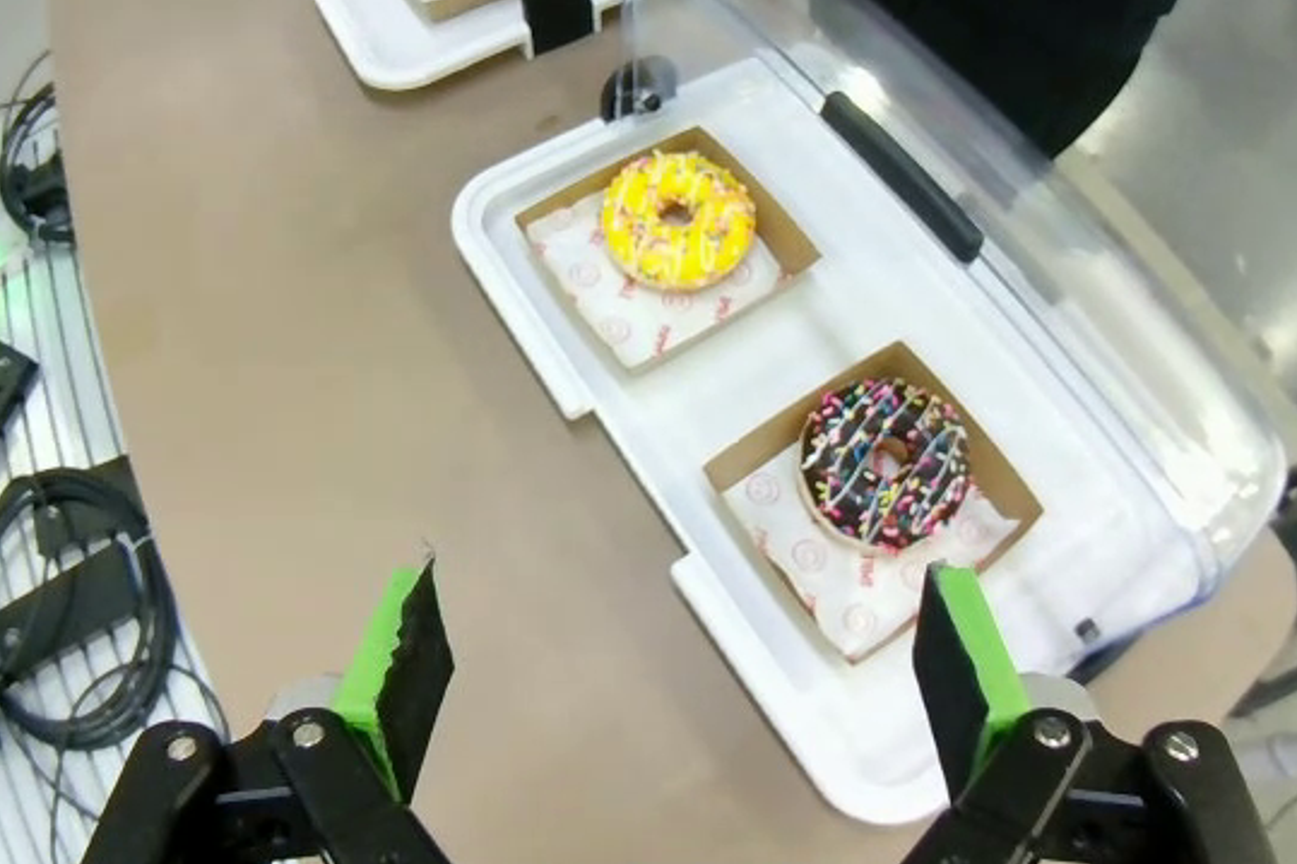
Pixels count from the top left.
> Does the yellow donut seen at x=679, y=220 fit in 20 cm of space side to side? Return a boolean.
True
> Ranking the chocolate donut seen at x=884, y=446 and the yellow donut seen at x=679, y=220 by distance from the camera, which comes out farther?
yellow donut
